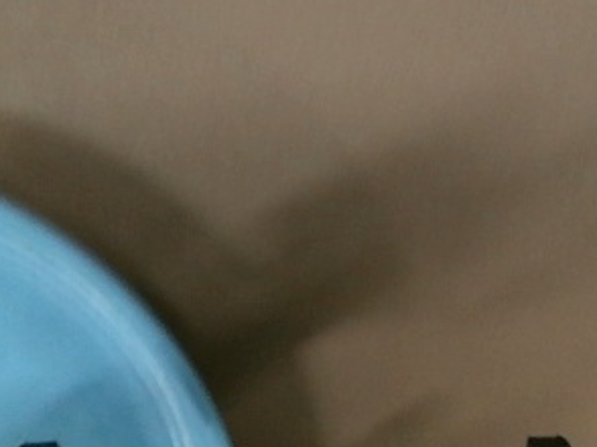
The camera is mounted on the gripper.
Is the spot at pixel (x=571, y=397) less than 4.4 inches out from the lens? True or false? -> false
How far is the spot at pixel (x=571, y=397) to the spot at pixel (x=482, y=382)? -> around 0.9 inches
the spot at pixel (x=498, y=70) or the spot at pixel (x=157, y=397) nearer to camera -> the spot at pixel (x=498, y=70)
Estimate the distance that separates the spot at pixel (x=498, y=70) and the spot at pixel (x=157, y=397). -> around 4.5 inches
Tell me how far into the scene the spot at pixel (x=482, y=382) sits, measured from the camera. -> around 7.9 inches
Please tell me the depth of the spot at pixel (x=504, y=248) as seen from the camera. -> around 7.4 inches
i need the depth for the spot at pixel (x=238, y=236) -> around 7.7 inches
How far does the spot at pixel (x=45, y=92) lie from the point of view of this shot? -> around 7.3 inches
